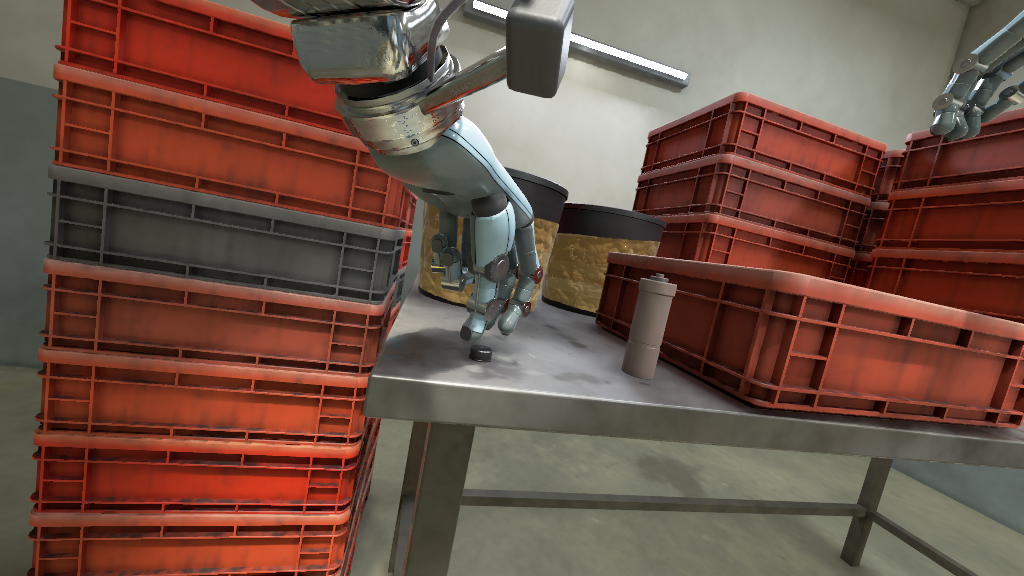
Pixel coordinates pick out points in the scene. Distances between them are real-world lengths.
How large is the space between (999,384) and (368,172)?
30.68 inches

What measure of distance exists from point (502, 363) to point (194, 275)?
450 mm

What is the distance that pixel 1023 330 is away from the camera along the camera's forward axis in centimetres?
37.2

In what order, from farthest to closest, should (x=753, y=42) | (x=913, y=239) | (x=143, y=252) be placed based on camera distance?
(x=753, y=42), (x=913, y=239), (x=143, y=252)

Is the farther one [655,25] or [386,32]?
[655,25]

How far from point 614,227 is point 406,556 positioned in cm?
55.1

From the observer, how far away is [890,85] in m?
2.310

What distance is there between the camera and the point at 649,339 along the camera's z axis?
33.5cm

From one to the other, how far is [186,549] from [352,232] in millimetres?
525

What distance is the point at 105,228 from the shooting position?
44.6 cm

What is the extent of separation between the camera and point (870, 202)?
0.806 metres

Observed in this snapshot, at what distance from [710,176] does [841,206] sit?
12.42 inches

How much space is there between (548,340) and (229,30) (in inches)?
21.49

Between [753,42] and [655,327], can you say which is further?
[753,42]

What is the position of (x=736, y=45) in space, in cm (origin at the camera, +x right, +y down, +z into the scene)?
(127.3, -137.5, 206.0)

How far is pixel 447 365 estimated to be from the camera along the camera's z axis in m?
0.276

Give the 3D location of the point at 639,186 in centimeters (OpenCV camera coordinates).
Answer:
(33.1, -26.4, 94.4)

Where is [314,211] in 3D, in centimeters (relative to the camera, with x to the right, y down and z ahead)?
(-27.0, -10.4, 49.6)

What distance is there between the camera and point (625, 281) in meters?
0.510

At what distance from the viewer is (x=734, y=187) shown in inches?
27.55

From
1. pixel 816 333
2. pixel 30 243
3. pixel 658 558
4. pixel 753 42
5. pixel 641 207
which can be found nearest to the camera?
pixel 816 333

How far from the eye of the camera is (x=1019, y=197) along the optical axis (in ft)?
1.820

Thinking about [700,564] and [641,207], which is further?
[700,564]
